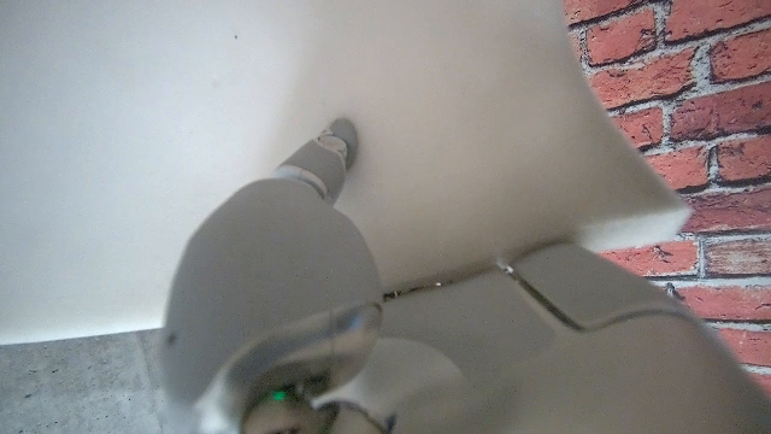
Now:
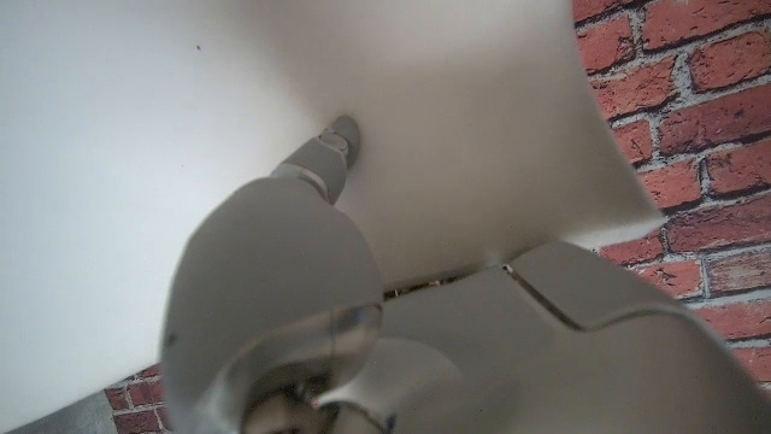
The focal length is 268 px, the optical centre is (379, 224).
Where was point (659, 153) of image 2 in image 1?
[669, 139]
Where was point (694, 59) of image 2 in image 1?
[716, 51]
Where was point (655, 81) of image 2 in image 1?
[673, 71]
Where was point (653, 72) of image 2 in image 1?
[672, 63]
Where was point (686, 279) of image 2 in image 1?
[682, 258]
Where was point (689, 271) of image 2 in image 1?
[686, 251]
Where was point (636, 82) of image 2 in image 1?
[654, 71]
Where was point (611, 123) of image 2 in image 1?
[624, 109]
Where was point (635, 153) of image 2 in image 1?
[645, 137]
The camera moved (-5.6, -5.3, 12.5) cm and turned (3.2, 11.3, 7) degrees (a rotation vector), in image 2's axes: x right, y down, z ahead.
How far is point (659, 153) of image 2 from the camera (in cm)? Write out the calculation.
Same point in image 1: (669, 139)
Lens distortion: small
Without the rotation = (669, 139) rotated by (-3.2, -11.3, -7) degrees = (561, 141)
Parallax in x = 561 - 659 = -98 px
Pixels from centre = 561 - 379 = 182 px
Depth = (focal length * move right - pixels from centre * move ahead) / parallax = (268 * (-5.6) - 182 * 12.5) / (-98) = (-1500.8 - 2275) / (-98) = -3775.8 / (-98) = 38.5 cm
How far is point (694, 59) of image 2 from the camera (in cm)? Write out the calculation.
Same point in image 1: (716, 51)
Lens distortion: small, but non-square pixels can throw off triangulation
Depth ≈ 36.6 cm
